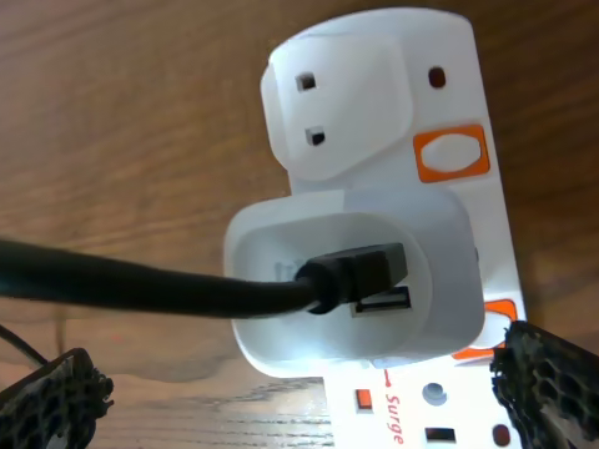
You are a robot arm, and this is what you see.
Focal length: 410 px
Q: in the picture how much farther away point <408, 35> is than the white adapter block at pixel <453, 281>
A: Roughly 0.031 meters
